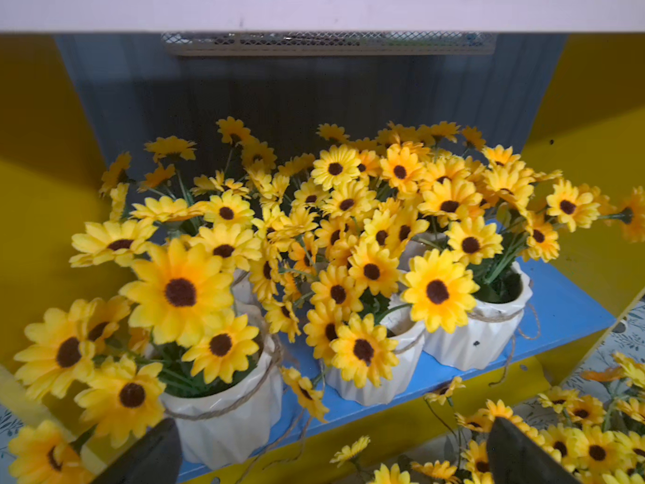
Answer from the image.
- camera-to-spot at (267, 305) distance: 0.210 m
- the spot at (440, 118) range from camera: 0.585 m
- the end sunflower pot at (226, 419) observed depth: 0.194 m
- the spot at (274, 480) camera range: 0.336 m
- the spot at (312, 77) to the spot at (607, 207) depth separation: 0.244 m
